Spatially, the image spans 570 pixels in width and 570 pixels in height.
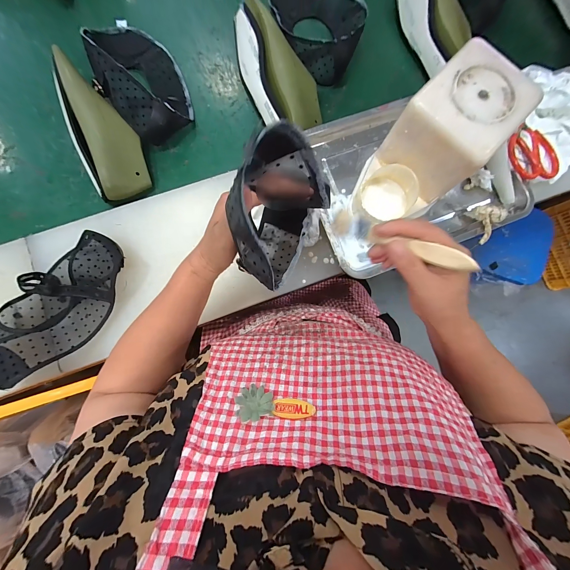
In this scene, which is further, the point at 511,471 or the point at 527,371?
the point at 527,371

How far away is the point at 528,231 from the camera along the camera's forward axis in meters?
0.816

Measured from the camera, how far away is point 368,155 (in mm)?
491

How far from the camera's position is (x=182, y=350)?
32.9 cm

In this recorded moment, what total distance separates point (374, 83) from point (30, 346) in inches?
32.73

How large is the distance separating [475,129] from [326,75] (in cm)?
35.9

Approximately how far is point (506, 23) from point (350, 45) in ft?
1.663

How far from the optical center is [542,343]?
1.353 m

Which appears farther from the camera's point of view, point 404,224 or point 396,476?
point 404,224

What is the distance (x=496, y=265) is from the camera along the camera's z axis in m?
0.849

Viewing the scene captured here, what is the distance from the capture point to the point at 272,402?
243 mm

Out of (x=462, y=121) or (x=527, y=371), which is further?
(x=527, y=371)

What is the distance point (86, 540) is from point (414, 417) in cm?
24.0

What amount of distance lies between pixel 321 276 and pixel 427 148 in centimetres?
24.3

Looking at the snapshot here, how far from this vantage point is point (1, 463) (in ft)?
1.548

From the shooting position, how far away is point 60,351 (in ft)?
1.293

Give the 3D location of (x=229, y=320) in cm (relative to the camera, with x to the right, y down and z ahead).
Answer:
(-12.0, 7.8, 55.6)

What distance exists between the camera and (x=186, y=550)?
15.3 cm

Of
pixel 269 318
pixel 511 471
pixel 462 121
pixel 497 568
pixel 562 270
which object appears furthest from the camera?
pixel 562 270

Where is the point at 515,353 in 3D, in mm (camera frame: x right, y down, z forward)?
(1202, 355, 1337)

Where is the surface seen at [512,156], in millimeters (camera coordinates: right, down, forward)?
(414, -233, 466)

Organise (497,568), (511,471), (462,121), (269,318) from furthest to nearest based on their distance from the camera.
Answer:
(269,318)
(462,121)
(511,471)
(497,568)

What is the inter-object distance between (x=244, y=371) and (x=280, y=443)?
0.078 m
